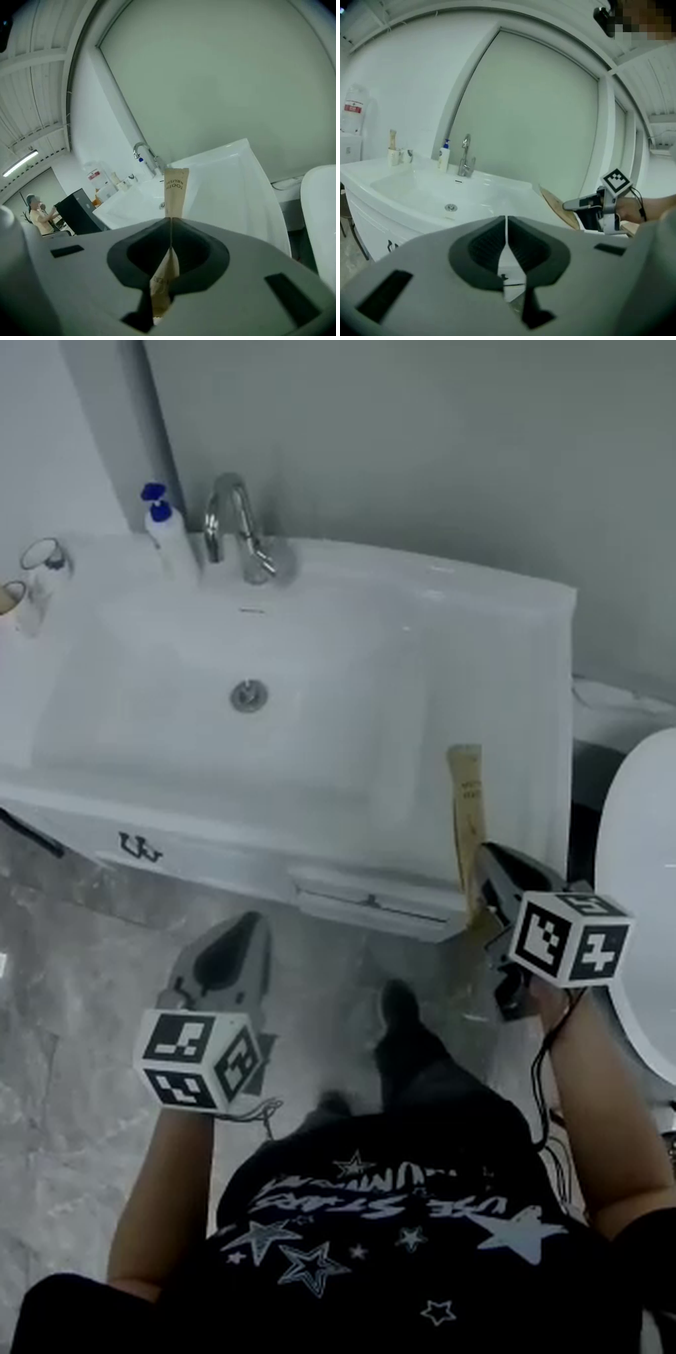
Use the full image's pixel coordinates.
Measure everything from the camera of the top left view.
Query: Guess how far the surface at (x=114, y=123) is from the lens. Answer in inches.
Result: Approx. 31.8 inches.
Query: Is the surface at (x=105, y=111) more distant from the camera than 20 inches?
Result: Yes.
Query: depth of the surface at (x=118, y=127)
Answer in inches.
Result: Approx. 31.3 inches.
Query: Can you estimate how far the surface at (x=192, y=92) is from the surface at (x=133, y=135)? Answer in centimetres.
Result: Approx. 59.8 centimetres.
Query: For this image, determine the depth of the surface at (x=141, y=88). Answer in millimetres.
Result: Approx. 680 millimetres.
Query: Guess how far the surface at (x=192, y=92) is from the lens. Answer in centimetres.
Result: Approx. 52.2 centimetres.
